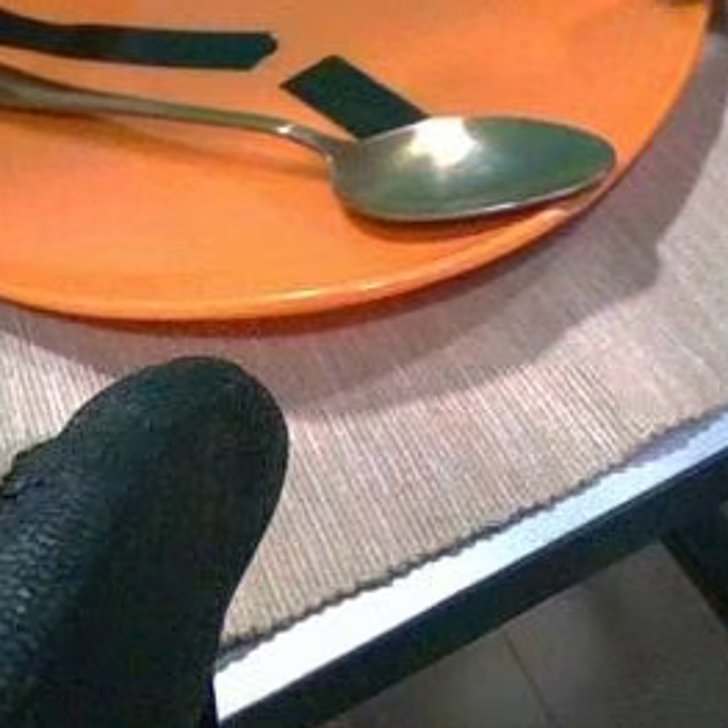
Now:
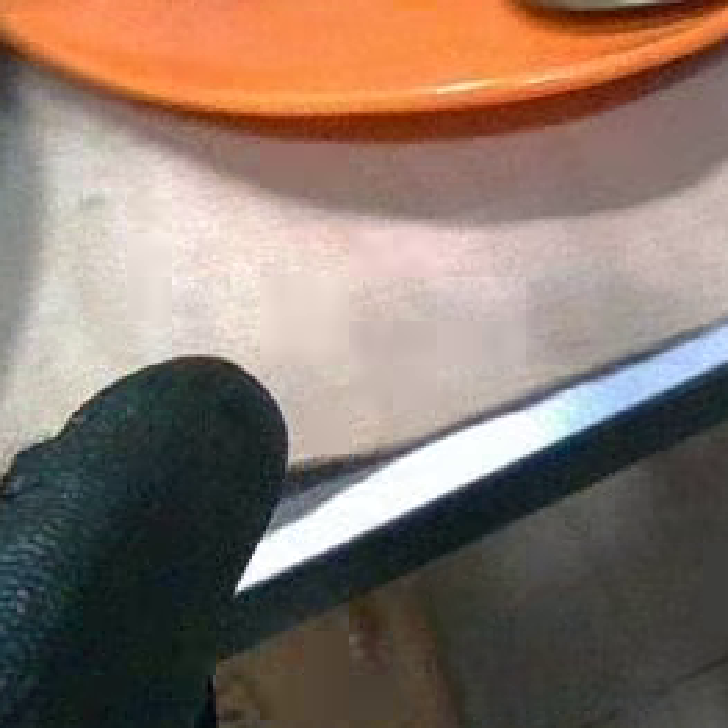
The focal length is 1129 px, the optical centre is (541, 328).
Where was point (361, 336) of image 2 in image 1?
hidden
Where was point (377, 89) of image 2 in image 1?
[245, 292]
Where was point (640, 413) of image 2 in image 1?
[491, 584]
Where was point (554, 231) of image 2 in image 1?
[412, 414]
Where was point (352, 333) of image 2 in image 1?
hidden
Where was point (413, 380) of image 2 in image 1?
[279, 565]
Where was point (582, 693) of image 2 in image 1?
out of view
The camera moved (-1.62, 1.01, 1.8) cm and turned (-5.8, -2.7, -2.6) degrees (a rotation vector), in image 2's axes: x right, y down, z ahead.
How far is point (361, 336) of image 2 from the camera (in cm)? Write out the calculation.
Match in image 1: hidden, so can't triangulate
Depth ~ 17.8 cm
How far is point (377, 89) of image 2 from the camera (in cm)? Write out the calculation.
Match in image 1: (245, 292)
Lens distortion: small
With the camera's turn undone = (245, 292) rotated by (5.8, 2.7, 2.6) degrees = (303, 166)
Disparity in y = 166 - 89 = 77 px
Pixels from centre = 166 - 328 = -162 px
Depth = (focal length * move down - pixels from centre * move ahead) / disparity = (1129 * 1.01 - (-162) * 1.8) / 77 = (1140.29 - (-291.6)) / 77 = 1431.89 / 77 = 18.6 cm
